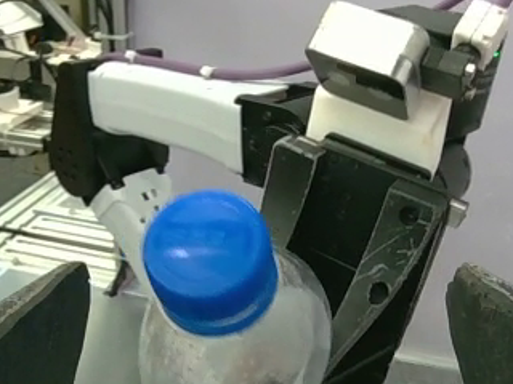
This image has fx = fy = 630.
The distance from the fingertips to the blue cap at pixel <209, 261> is 0.7 in.
